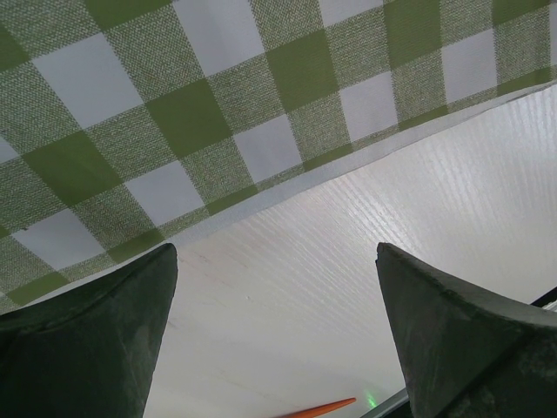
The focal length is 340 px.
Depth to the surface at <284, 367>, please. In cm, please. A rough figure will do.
25 cm
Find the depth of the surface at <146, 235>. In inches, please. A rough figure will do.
6 in
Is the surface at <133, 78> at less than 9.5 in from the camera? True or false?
True
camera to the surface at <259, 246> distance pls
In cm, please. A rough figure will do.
18 cm
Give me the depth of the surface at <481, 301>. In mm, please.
82 mm
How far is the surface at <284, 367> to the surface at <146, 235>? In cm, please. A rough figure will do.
16 cm
